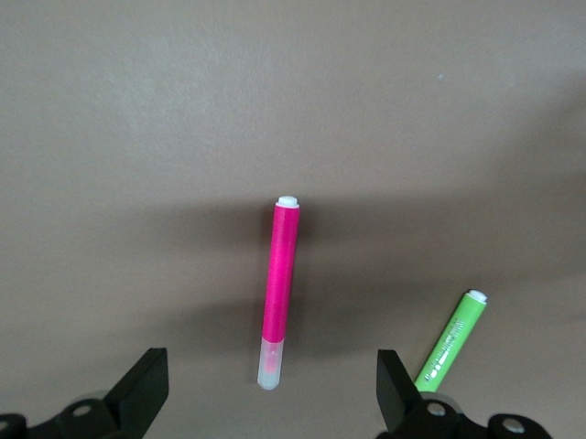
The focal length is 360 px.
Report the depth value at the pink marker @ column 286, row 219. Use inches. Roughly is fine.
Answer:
9 in
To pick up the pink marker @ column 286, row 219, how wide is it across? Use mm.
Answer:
14 mm
